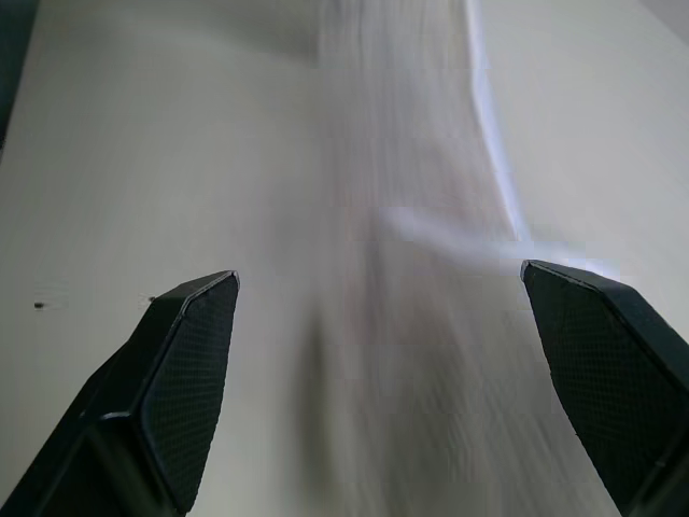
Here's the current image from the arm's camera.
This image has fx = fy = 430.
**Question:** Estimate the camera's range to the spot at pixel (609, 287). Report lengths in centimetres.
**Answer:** approx. 7.5cm

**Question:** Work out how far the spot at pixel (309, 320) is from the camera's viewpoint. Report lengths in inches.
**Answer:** approx. 6.2in

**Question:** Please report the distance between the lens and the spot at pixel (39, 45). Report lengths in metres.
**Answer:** approx. 0.222m

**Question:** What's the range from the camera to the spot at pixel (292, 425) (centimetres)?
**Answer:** approx. 13.7cm

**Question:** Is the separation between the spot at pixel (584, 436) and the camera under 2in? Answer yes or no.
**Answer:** no

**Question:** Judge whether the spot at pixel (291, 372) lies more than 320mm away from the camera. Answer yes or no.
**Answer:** no

